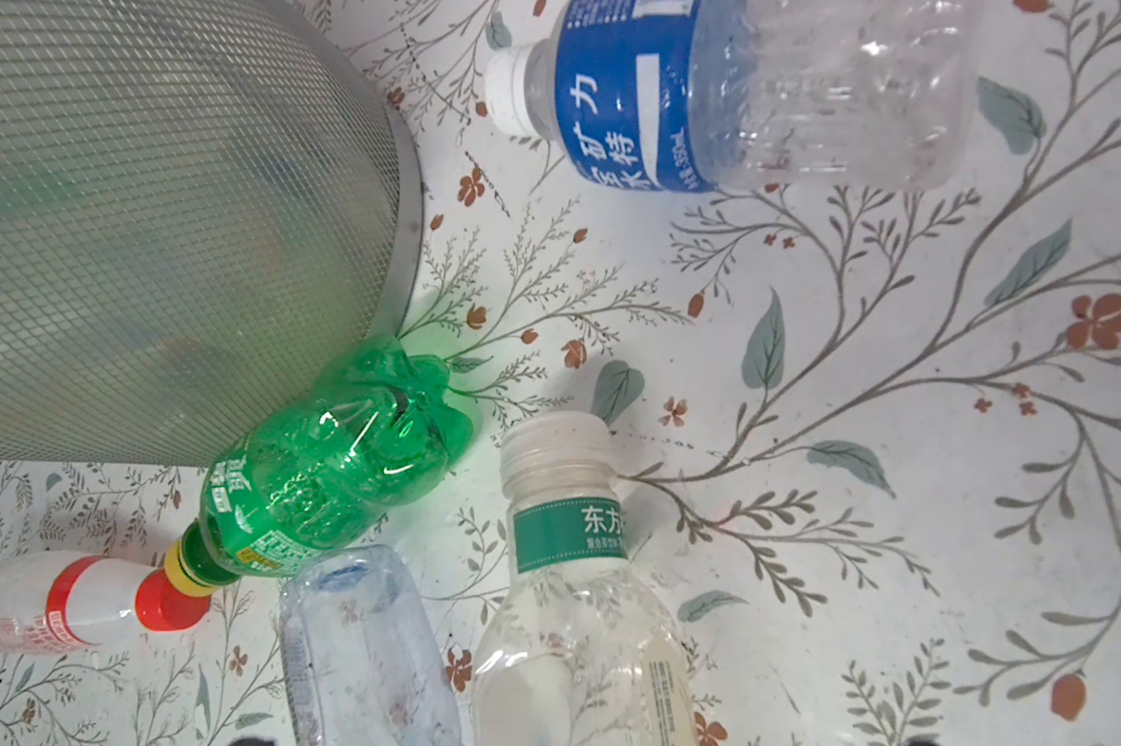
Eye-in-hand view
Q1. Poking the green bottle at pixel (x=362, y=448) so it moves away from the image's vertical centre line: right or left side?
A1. Right

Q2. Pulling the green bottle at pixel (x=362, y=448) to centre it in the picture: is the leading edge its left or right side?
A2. Right

